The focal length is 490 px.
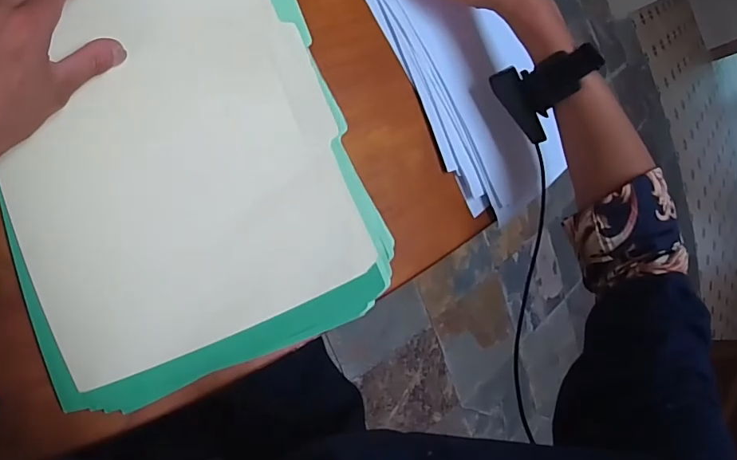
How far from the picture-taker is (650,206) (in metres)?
0.343

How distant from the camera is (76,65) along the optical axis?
243mm

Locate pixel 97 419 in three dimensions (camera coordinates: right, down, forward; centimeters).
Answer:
(-16.4, 13.0, 26.5)

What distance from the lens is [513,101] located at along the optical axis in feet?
1.337

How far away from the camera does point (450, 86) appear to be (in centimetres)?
42.6

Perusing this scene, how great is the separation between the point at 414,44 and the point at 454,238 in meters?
0.174

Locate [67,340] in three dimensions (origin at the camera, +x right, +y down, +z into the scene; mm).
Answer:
(-178, 75, 254)

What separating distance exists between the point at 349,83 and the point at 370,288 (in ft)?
0.528

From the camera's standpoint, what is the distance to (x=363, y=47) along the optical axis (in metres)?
0.391

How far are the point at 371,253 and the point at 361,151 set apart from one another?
81 mm

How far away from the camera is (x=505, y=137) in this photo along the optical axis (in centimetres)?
46.0

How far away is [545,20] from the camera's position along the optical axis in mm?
355

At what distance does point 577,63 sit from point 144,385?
15.57 inches

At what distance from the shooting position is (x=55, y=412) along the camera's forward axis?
0.821ft

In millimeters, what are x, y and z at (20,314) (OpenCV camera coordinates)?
(-207, 61, 242)

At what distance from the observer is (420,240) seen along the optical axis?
1.336ft
